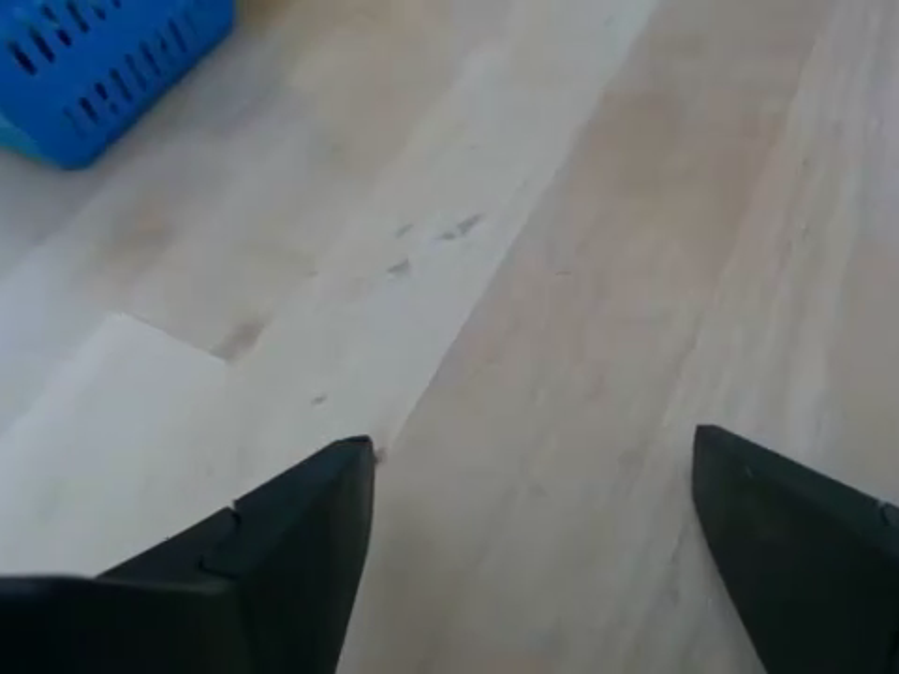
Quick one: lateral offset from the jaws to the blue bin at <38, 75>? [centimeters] It's 14.1 cm to the left.
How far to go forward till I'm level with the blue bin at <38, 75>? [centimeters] About 10.0 cm, forward only.
